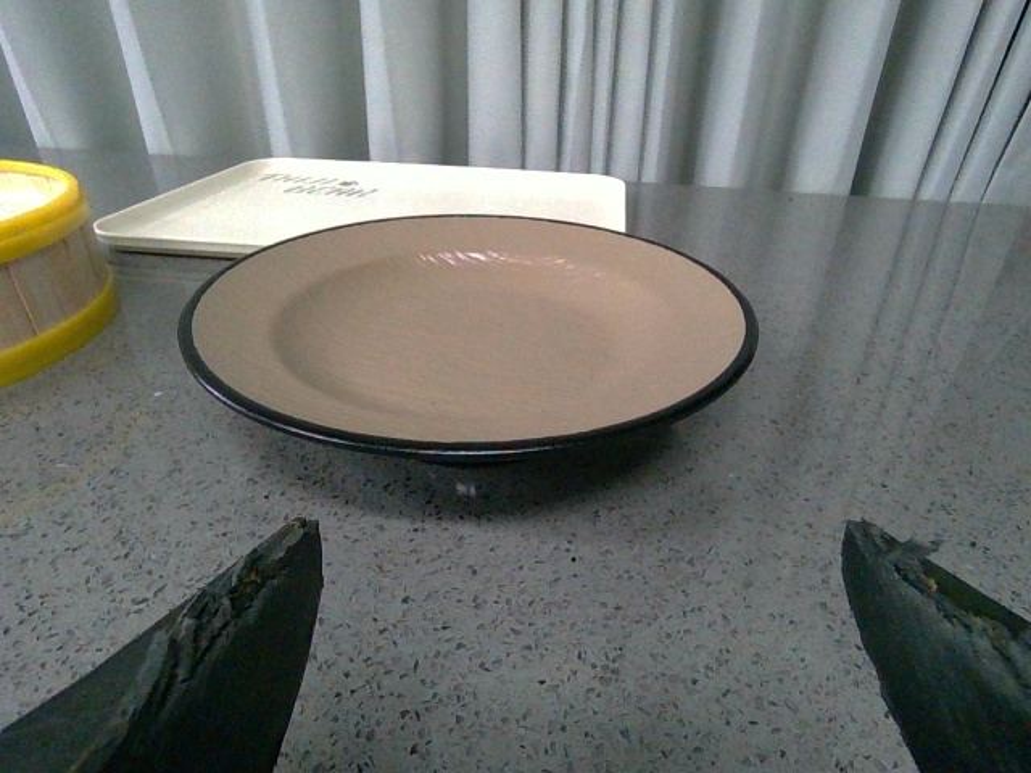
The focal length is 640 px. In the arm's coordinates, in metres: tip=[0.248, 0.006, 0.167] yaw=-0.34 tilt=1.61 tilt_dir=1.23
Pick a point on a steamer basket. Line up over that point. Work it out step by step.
Steamer basket: pixel (41, 266)
Spot straight below the gripper: below the image
Offset right in the image ≈ -0.227 m
Offset up in the image ≈ 0.206 m
Image right, in the arm's axes = (cos(yaw), sin(yaw)) = (cos(-0.34), sin(-0.34)) = (0.943, -0.333)
Image up, in the arm's axes = (-sin(yaw), cos(yaw)) = (0.333, 0.943)
Move = offset right * image right + offset up * image up = -0.227 * (0.943, -0.333) + 0.206 * (0.333, 0.943) = (-0.145, 0.270) m
Target = tip + move = (0.248, 0.006) + (-0.145, 0.270) = (0.103, 0.276) m
Distance to move = sqrt((-0.145)^2 + 0.270^2) = 0.306 m
Already lined up (within 0.02 m)? 0.306 >= 0.02, so no
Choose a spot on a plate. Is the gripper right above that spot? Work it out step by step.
Plate: pixel (469, 322)
Spot straight below the gripper: below the image
Offset right in the image ≈ -0.031 m
Offset up in the image ≈ 0.208 m
Image right, in the arm's axes = (cos(yaw), sin(yaw)) = (cos(-0.34), sin(-0.34)) = (0.943, -0.333)
Image up, in the arm's axes = (-sin(yaw), cos(yaw)) = (0.333, 0.943)
Move = offset right * image right + offset up * image up = -0.031 * (0.943, -0.333) + 0.208 * (0.333, 0.943) = (0.040, 0.206) m
Target = tip + move = (0.248, 0.006) + (0.040, 0.206) = (0.288, 0.212) m
Distance to move = sqrt(0.040^2 + 0.206^2) = 0.210 m
Lined up (within 0.02 m)? 0.210 >= 0.02, so no
